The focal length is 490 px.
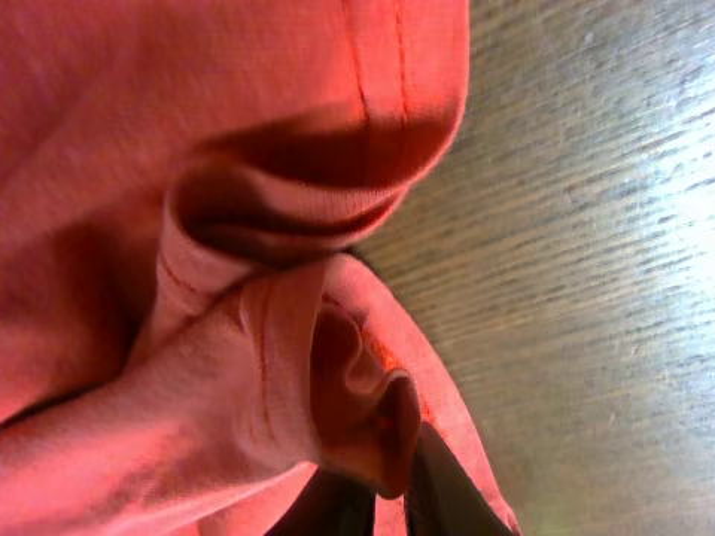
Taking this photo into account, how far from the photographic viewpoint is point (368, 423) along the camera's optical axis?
0.286 feet

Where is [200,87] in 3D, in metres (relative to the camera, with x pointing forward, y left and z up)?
(0.075, 0.024, 0.028)

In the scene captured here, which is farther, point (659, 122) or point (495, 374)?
point (495, 374)

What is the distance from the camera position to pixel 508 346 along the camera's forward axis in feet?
0.334

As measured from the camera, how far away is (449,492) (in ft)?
0.208

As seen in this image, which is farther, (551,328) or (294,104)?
(551,328)

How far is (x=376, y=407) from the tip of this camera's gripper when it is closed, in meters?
0.011

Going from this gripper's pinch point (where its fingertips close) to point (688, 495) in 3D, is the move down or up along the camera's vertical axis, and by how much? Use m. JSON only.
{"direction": "down", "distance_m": 0.027}

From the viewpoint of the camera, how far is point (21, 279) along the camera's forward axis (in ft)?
0.312

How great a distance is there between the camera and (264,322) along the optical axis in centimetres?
8.4

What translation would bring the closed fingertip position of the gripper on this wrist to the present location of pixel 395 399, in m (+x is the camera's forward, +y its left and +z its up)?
(-0.004, -0.001, 0.010)

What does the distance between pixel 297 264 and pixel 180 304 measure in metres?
0.023

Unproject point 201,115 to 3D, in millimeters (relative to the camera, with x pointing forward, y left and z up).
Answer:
(78, 25, 24)

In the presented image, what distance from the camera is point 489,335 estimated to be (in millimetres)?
101

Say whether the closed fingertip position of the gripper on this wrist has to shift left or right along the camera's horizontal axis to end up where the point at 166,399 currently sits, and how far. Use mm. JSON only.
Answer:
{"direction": "left", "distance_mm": 45}

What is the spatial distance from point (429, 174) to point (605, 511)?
0.117 m

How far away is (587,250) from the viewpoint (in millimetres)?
86

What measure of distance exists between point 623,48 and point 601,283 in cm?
4.3

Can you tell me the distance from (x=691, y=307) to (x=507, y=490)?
0.074 metres

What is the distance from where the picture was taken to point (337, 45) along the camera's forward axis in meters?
0.070

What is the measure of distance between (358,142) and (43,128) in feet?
0.176

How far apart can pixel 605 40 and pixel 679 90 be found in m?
0.014

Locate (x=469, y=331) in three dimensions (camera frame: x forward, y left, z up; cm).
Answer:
(10.0, -2.4, -1.3)

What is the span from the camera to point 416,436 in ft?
0.275
